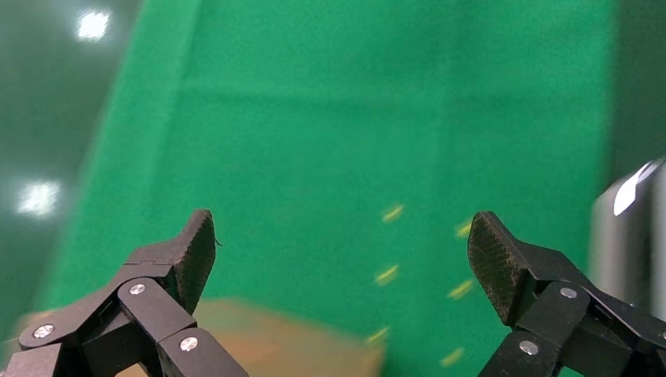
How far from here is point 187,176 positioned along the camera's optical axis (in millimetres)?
452

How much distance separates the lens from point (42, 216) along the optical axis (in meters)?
0.45

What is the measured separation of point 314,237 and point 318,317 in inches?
3.24

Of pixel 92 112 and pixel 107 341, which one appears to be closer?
pixel 107 341

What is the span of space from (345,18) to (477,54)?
0.520 ft

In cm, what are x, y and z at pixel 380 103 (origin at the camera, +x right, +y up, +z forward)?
(5.3, 9.6, 45.8)

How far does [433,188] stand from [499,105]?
11.5 centimetres

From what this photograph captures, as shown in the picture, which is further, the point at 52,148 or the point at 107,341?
the point at 52,148

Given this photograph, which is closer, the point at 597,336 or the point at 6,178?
the point at 597,336

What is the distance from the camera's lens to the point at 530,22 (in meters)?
0.45

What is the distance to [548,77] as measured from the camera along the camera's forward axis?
1.430 ft

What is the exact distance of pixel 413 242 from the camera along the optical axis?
41.4 cm

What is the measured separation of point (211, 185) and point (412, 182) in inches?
8.67

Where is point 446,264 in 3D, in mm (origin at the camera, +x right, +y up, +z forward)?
(113, -77, 405)

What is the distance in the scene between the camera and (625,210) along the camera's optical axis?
0.39 metres

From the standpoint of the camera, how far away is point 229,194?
0.44 metres

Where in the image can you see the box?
(297,356)

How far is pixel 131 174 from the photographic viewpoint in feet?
1.50
